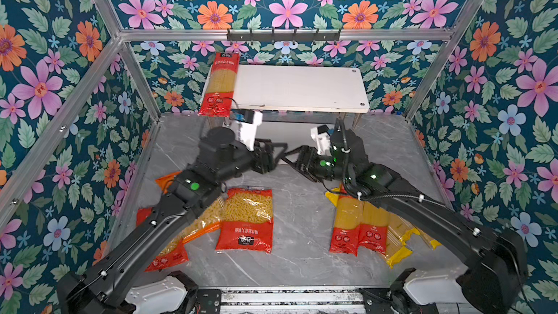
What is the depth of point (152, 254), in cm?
45.7
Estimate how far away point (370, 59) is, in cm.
105.3
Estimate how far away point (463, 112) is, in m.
0.930
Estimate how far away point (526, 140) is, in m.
0.713
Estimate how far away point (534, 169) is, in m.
0.687
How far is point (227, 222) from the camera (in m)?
0.883
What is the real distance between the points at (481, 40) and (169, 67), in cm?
110.7
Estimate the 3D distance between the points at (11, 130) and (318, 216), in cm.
86.6
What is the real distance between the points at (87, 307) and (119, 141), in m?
0.742
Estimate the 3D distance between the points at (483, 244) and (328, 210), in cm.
53.7
